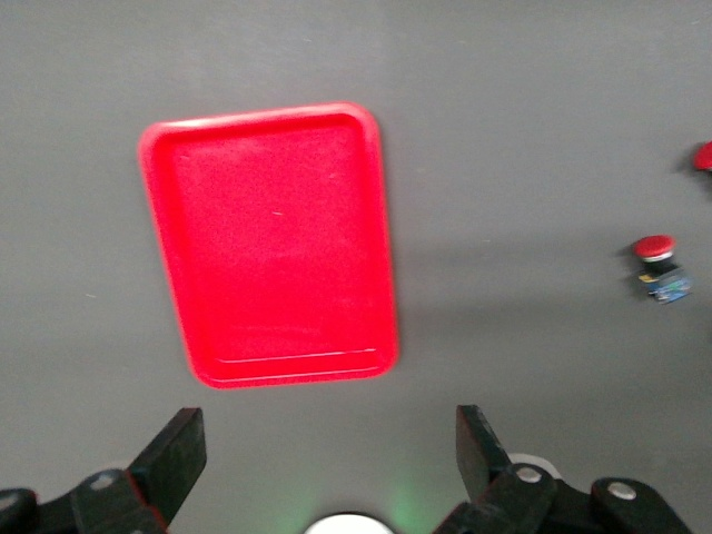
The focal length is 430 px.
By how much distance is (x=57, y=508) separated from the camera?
0.340ft

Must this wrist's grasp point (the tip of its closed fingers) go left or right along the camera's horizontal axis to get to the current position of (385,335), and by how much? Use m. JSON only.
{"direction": "right", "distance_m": 0.043}

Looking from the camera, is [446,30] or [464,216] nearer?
[446,30]

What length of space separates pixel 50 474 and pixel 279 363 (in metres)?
0.409

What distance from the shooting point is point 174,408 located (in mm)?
605

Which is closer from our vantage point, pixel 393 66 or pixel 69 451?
pixel 393 66

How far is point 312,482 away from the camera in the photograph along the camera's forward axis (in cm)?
63.6

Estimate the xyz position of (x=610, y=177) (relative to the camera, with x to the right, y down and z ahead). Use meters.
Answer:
(0.293, -0.110, 0.499)

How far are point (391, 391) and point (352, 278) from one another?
17.0 cm

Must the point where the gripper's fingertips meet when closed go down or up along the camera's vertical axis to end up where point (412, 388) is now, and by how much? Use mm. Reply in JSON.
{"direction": "down", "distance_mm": 97}

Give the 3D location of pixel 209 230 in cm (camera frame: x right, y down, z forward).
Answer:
(-18.3, -5.0, 52.7)

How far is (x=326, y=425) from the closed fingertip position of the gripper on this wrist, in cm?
47.1

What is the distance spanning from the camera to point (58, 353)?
1.913 feet

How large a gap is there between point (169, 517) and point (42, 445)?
67.4 centimetres

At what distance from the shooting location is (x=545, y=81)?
18.50 inches

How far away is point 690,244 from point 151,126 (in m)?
0.656

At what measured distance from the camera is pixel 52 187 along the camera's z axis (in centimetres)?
51.6

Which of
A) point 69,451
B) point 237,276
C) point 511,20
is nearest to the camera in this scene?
point 511,20

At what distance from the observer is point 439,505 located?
64.4 cm

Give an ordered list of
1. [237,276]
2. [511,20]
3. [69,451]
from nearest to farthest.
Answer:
[511,20] < [237,276] < [69,451]

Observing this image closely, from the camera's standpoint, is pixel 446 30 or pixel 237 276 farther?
pixel 237 276

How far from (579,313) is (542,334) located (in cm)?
5.3

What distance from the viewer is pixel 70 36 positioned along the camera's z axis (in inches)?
18.39

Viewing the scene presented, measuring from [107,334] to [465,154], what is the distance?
1.689 feet

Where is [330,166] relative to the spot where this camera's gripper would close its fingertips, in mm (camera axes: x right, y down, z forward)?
(-23, -185, 336)

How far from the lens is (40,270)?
548 mm

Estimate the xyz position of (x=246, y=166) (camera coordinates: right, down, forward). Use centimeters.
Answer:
(-13.2, -12.3, 50.3)
